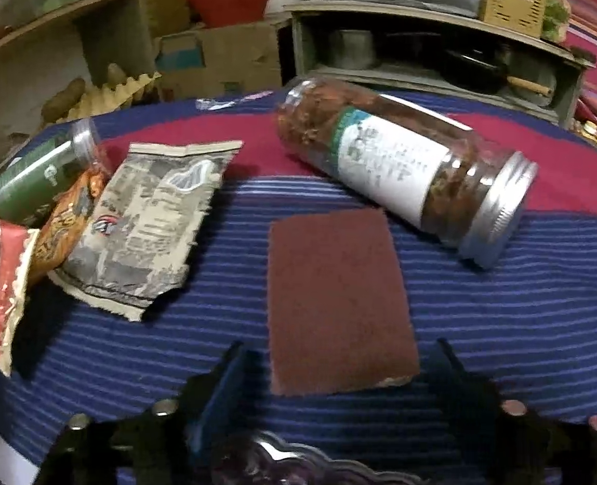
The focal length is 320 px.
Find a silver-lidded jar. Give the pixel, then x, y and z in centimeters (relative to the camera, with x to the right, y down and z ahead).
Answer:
[403, 167], at (4.5, -3.3, 13.1)

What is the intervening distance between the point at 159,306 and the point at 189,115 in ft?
0.632

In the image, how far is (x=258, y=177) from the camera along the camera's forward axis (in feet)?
0.650

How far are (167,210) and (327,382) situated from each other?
12.4 cm

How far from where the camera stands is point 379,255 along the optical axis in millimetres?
133

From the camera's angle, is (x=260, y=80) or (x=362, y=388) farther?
(x=260, y=80)

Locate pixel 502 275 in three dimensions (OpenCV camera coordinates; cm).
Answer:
(9.8, 1.5, 13.1)

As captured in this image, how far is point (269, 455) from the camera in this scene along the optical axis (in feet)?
0.285

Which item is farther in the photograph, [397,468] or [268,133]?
[268,133]

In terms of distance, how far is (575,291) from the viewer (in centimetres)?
11.5

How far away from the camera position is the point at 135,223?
0.167 metres

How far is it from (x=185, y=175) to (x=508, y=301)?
186mm

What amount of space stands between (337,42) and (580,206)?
784 mm

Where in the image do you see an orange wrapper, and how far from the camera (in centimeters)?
(69, 219), 19.0 centimeters

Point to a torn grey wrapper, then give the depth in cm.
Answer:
[149,219], 16.7 cm

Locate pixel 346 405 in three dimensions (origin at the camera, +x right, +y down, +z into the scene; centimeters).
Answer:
(1.6, 5.8, 10.3)

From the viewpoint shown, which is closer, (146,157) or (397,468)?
(397,468)

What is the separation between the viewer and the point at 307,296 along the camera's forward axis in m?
0.124

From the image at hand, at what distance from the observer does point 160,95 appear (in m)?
0.739

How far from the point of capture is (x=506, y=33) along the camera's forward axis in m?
0.487
